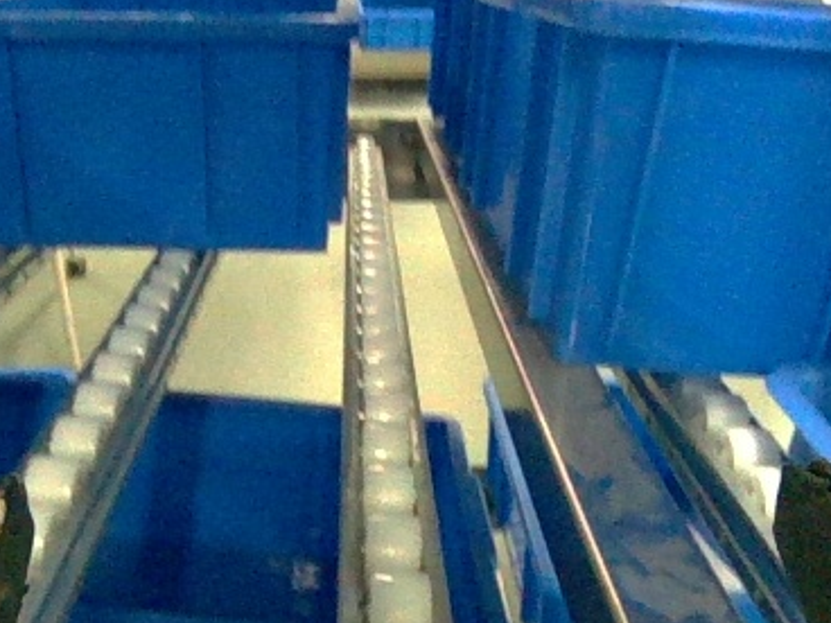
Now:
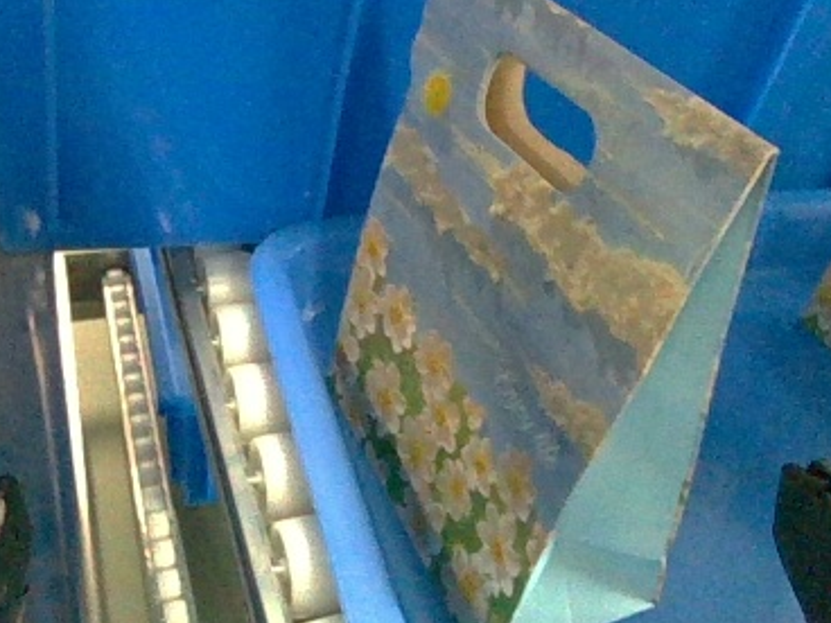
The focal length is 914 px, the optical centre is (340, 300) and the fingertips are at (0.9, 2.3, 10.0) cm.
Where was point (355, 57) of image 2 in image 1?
out of view
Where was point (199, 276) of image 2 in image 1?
[698, 409]
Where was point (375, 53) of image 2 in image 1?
out of view
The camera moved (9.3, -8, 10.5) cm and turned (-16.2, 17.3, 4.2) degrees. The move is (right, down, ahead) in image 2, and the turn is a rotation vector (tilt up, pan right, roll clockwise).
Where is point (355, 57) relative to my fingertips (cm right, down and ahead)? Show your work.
In image 1: out of view, so can't triangulate
Depth ≈ 32.2 cm
Right of the camera = (x − centre x) × depth / focal length = (355 − 340) × 32.2 / 914 = 0.5 cm
Down from the camera = (y − centre y) × depth / focal length = (57 − 300) × 32.2 / 914 = -8.6 cm
Offset = (right, down, depth) − fingertips = (0.5, -8.6, 32.2) − (0.9, 2.3, 10.0) = (-0.4, -10.9, 22.2) cm
Between the fingers? no
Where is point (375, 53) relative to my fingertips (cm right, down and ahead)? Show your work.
In image 1: out of view, so can't triangulate
Depth ≈ 32.4 cm
Right of the camera = (x − centre x) × depth / focal length = (375 − 340) × 32.4 / 914 = 1.2 cm
Down from the camera = (y − centre y) × depth / focal length = (53 − 300) × 32.4 / 914 = -8.8 cm
Offset = (right, down, depth) − fingertips = (1.2, -8.8, 32.4) − (0.9, 2.3, 10.0) = (0.3, -11.1, 22.4) cm
Between the fingers? no
